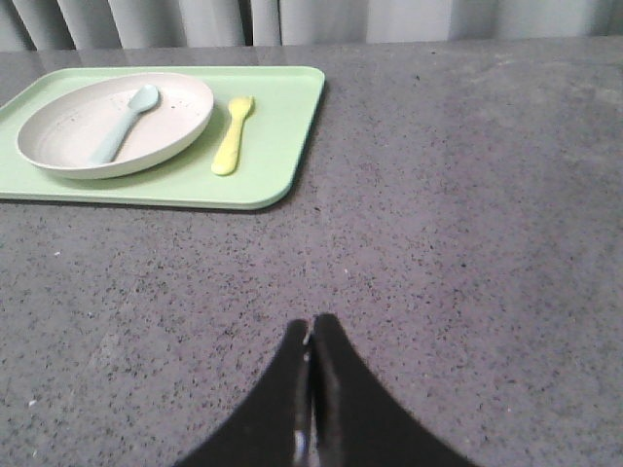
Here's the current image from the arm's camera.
- For this image, determine the depth of the surface at (504, 27).
- Roughly 0.644 metres from the viewpoint.
- What distance is the surface at (350, 346) from the camera at?
- Its depth is about 0.096 metres.
- Distance from the surface at (288, 311) to the surface at (50, 222)?
- Looks like 0.236 metres.
- How far into the scene is the surface at (373, 170), counting from the camera?
- 0.435 metres, roughly.
- Compared with the surface at (438, 241), is the surface at (50, 222) closer to the camera? Reply YES or NO.
- NO
- Depth reading at the surface at (88, 320)?
- The depth is 0.329 metres.
